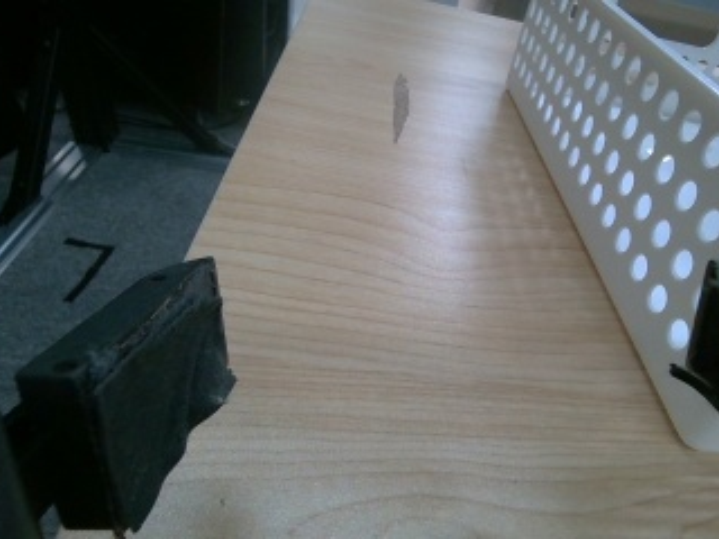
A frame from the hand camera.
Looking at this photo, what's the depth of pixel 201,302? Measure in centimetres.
8.2 centimetres
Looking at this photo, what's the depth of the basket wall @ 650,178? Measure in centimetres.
17.1 centimetres
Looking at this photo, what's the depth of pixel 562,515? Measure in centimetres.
12.5 centimetres
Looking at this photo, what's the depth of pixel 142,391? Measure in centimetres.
6.7 centimetres
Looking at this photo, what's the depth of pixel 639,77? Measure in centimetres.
18.3 centimetres
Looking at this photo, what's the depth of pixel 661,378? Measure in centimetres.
15.6 centimetres
